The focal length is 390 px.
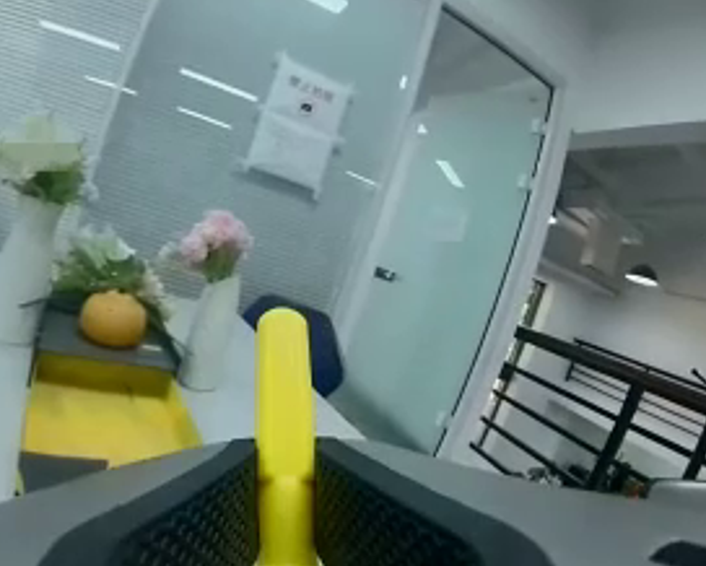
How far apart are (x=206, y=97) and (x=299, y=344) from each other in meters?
1.45

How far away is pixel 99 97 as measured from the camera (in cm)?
110.6

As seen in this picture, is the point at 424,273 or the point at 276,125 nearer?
the point at 276,125

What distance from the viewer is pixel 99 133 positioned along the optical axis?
113.3 cm

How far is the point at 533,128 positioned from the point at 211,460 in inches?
96.83

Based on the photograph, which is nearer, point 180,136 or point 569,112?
point 180,136

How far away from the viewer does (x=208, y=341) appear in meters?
0.60

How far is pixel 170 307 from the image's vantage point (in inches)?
27.01

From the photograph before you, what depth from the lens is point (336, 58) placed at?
1466 mm

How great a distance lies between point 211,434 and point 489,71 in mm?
2238

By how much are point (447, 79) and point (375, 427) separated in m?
2.07

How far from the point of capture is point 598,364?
1813 mm

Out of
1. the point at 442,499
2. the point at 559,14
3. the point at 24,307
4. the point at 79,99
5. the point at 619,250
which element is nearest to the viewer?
the point at 442,499

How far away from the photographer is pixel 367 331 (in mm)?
2284

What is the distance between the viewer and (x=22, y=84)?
0.97m

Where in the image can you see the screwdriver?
(284,458)

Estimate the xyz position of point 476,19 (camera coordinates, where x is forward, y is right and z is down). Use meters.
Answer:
(1.699, 0.657, -1.285)

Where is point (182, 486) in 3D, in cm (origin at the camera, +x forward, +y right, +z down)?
(7.6, -3.5, 4.5)
